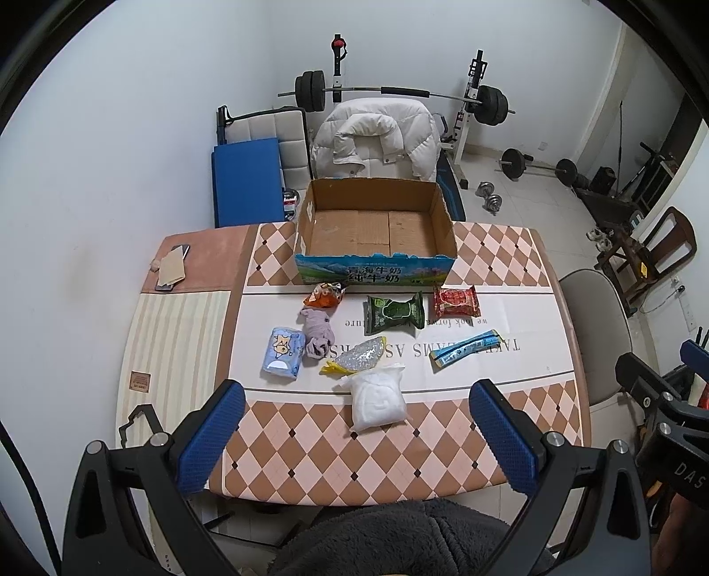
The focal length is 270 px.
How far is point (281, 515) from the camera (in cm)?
85.3
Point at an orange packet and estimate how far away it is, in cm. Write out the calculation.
Position in the image: (324, 296)
Opposite edges: (309, 295), (343, 295)
Apparent size = 343 − 309 = 34 px
Actual size ≈ 7.1 cm
Depth = focal length × actual size ÷ apparent size = 270 × 7.1 ÷ 34 = 56.4 cm
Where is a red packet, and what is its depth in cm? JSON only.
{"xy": [457, 301], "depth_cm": 57.6}
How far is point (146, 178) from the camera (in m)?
0.574
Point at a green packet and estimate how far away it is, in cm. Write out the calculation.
Position in the image: (393, 313)
Opposite edges: (364, 316), (424, 311)
Apparent size = √((424 − 364)² + (316 − 311)²) = 60 px
Actual size ≈ 13.0 cm
Depth = focal length × actual size ÷ apparent size = 270 × 13.0 ÷ 60 = 58.5 cm
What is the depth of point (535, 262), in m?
0.675
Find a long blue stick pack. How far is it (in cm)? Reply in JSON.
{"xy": [465, 350], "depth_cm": 53.6}
